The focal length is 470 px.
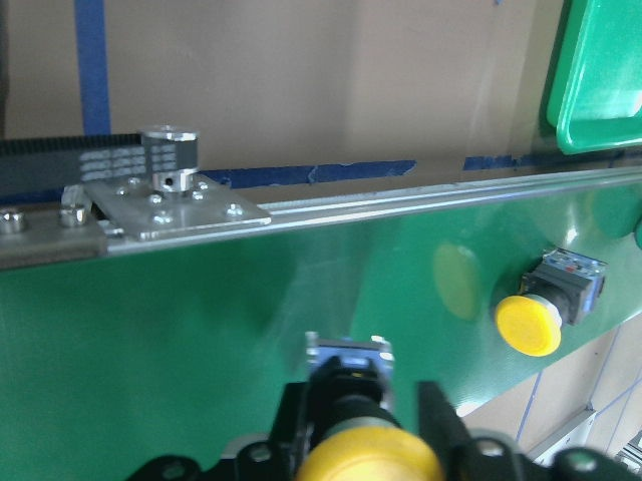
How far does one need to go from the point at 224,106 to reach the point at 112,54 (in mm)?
50

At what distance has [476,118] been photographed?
326 mm

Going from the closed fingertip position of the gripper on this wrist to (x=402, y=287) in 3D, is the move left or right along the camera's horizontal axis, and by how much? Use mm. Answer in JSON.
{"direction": "right", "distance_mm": 25}

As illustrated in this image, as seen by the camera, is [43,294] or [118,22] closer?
[43,294]

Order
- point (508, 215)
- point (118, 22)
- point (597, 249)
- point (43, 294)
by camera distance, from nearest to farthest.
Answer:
point (43, 294) → point (118, 22) → point (508, 215) → point (597, 249)

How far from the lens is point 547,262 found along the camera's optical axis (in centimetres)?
29.4

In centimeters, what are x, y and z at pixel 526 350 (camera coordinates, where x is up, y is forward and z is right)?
(-6.7, 28.9, 12.6)

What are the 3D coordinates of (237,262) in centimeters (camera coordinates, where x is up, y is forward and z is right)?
(-0.7, 15.8, -2.9)

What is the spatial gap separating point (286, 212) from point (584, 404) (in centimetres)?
74.7

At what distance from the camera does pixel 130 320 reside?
14.2 cm

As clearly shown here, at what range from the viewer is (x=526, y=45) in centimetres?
33.0

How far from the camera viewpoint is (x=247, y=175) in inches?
9.09

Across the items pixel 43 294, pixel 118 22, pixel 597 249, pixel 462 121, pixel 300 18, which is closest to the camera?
pixel 43 294

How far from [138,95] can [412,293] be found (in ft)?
0.492

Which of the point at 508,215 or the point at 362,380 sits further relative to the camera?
the point at 508,215

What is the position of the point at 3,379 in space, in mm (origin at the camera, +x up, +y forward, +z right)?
(-37, 125, -87)

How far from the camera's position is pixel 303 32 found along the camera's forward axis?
0.222m

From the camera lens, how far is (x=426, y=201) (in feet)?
0.708

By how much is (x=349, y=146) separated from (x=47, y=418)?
0.192 metres

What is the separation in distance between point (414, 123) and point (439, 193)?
7.6 centimetres

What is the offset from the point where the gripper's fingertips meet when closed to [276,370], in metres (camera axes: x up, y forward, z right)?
(0.006, 0.027, -0.032)

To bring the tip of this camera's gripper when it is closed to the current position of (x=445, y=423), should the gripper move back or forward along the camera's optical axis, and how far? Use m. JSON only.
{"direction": "back", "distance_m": 0.034}

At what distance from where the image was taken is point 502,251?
0.873 feet

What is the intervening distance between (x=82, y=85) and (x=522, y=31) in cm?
28.5

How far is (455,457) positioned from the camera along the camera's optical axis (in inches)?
4.54

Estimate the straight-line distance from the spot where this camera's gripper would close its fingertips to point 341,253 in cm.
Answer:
6.0
